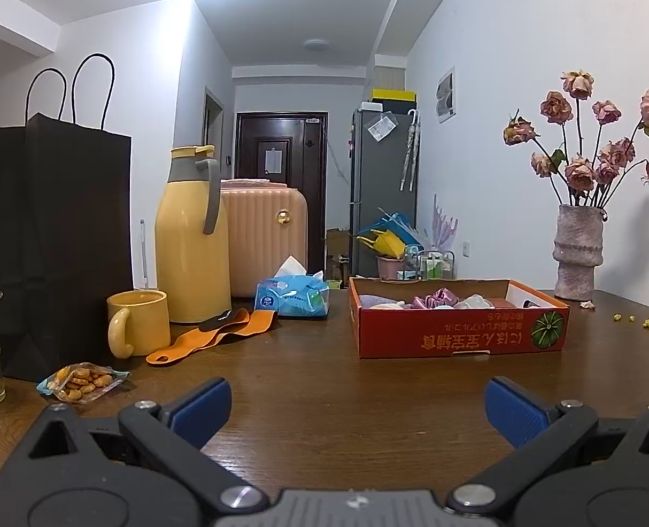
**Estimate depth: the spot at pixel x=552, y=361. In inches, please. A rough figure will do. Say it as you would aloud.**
nineteen inches

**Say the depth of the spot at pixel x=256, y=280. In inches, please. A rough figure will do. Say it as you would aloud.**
thirty-three inches

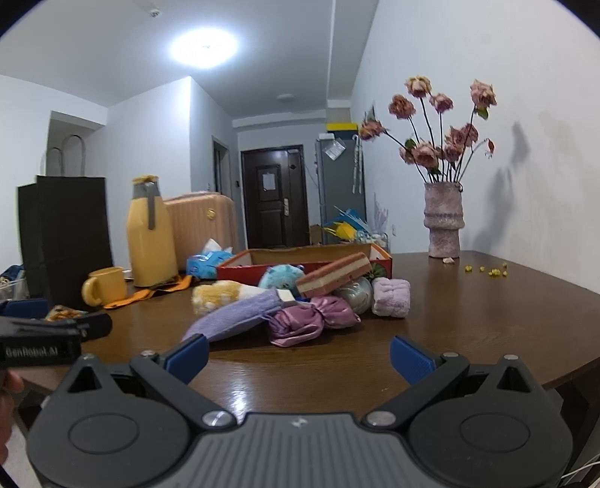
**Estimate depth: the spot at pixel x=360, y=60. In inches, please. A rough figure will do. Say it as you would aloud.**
ninety-two inches

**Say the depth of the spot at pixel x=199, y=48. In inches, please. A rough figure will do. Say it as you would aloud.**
seventy-nine inches

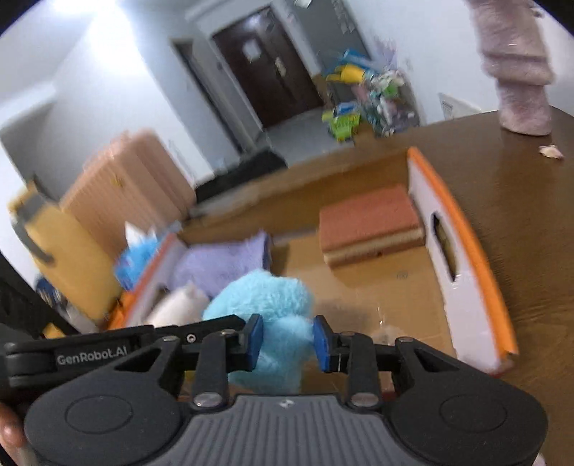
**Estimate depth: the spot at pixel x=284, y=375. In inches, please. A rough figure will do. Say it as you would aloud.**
five inches

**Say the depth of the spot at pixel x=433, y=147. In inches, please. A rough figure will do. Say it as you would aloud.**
fourteen inches

